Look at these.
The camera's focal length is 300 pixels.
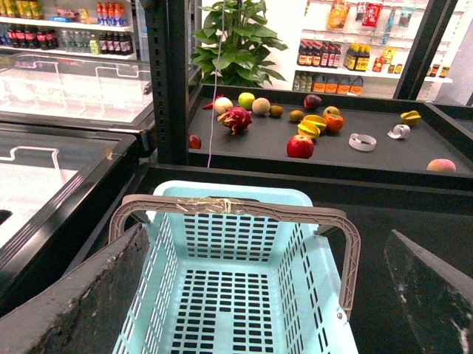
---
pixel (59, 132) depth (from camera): 81.9 centimetres.
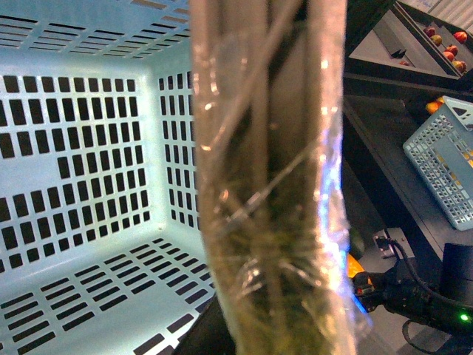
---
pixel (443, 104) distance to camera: 89.0 centimetres.
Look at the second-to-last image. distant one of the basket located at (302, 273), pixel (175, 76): Pixel (175, 76).
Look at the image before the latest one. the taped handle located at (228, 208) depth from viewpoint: 32.9 centimetres.
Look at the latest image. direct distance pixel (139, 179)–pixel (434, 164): 94.0 centimetres.
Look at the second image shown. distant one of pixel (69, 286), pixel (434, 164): Pixel (434, 164).
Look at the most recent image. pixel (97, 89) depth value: 29.2 centimetres.
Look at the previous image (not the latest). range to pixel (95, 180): 62.6 centimetres.
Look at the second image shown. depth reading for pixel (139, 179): 35.2 centimetres.
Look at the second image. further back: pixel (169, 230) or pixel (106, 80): Pixel (169, 230).
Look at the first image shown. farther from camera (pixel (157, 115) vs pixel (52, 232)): Pixel (157, 115).
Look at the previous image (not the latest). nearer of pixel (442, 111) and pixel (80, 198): Pixel (80, 198).
